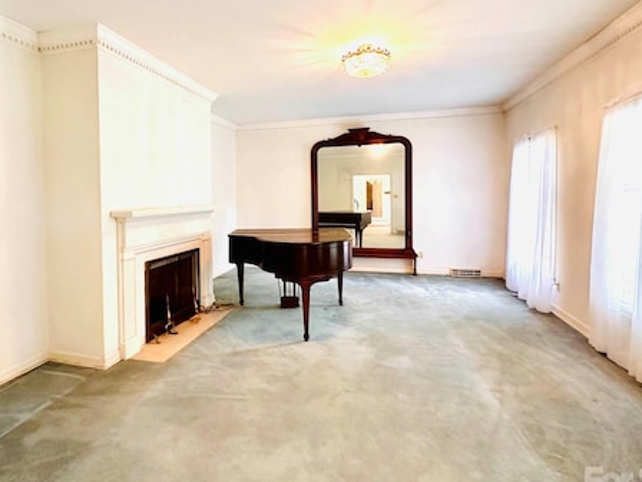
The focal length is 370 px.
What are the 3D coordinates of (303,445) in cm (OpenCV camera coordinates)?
(-12, 103, 200)

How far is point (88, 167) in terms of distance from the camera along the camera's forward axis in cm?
250

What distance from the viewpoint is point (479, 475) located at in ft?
6.18

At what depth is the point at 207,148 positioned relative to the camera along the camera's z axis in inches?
162

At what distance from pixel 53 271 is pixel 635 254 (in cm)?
423

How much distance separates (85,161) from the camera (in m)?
2.50

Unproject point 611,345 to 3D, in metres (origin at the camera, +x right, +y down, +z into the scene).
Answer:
(2.14, 0.75, 3.19)

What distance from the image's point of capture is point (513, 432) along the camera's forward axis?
7.31 ft

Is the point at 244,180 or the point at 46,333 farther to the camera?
the point at 244,180

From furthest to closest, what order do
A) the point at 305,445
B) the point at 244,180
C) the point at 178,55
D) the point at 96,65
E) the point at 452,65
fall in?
the point at 244,180 > the point at 452,65 > the point at 178,55 > the point at 96,65 > the point at 305,445

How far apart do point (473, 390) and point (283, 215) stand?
14.4ft

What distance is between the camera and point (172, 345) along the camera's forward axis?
316 cm

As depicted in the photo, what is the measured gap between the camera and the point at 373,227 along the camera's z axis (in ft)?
20.1

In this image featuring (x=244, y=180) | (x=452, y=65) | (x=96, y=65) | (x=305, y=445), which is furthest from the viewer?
(x=244, y=180)

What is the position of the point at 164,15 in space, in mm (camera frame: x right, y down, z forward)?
(-1073, -1539, 2235)

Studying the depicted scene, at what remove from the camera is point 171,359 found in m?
2.90

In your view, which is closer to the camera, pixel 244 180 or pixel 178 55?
pixel 178 55

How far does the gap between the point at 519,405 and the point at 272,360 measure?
1627 mm

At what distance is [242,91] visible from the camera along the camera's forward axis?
164 inches

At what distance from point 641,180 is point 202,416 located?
10.7 feet

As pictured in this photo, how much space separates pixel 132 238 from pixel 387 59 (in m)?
2.54

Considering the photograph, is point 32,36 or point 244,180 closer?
point 32,36

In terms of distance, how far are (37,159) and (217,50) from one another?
1680mm
